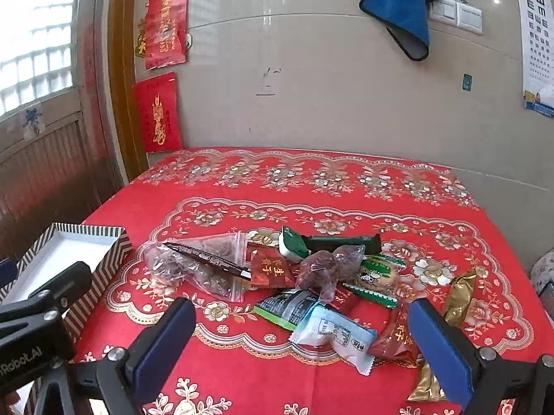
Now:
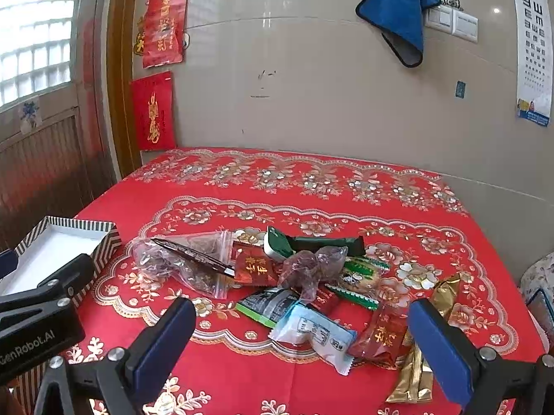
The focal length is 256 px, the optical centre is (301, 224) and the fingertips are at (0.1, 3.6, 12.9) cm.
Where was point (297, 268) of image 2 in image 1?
[316, 269]
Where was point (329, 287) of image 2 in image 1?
[347, 286]
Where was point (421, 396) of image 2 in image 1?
[442, 393]
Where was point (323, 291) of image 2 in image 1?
[341, 290]
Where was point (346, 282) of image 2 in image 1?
[365, 281]
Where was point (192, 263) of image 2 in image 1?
[206, 267]
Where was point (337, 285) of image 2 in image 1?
[355, 284]
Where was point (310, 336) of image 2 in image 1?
[331, 337]
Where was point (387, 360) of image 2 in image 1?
[407, 359]
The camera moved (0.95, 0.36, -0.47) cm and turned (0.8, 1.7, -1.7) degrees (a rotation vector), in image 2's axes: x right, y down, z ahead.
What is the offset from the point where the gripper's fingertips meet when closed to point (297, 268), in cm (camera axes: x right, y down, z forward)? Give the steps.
Match in image 1: (316, 269)
Lens distortion: small
With the camera's turn undone = (316, 269) rotated by (-0.8, -1.7, 1.7) degrees = (307, 273)
Parallax in x = 307 - 297 = 10 px
Pixels from centre = 307 - 301 = 6 px
Depth = (focal length · move right - pixels from centre · move ahead) / parallax = (256 · 0.95 - 6 · (-0.47)) / 10 = (243.2 - (-2.82)) / 10 = 246.02 / 10 = 24.6 cm
Right of the camera = (x - centre x) · depth / focal length = (297 - 301) · 24.6 / 256 = -0.4 cm
Down from the camera = (y - centre y) · depth / focal length = (268 - 224) · 24.6 / 256 = 4.2 cm
From the fingertips = (right, down, depth) - fingertips = (-0.4, 4.2, 24.6) - (0.1, 3.6, 12.9) = (-0.5, 0.6, 11.7) cm
Would closing now pinch that exact spot? no
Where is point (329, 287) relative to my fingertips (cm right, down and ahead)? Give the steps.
Match in image 1: (347, 286)
Lens distortion: small
With the camera's turn undone = (347, 286) rotated by (-0.8, -1.7, 1.7) degrees = (337, 291)
Parallax in x = 337 - 329 = 8 px, too small to triangulate
Depth by eye ≈ 29.1 cm
Right of the camera = (x - centre x) · depth / focal length = (329 - 301) · 29.1 / 256 = 3.2 cm
Down from the camera = (y - centre y) · depth / focal length = (287 - 224) · 29.1 / 256 = 7.2 cm
From the fingertips = (right, down, depth) - fingertips = (3.2, 7.2, 29.1) - (0.1, 3.6, 12.9) = (3.1, 3.6, 16.2) cm
Would closing now pinch that exact spot? no
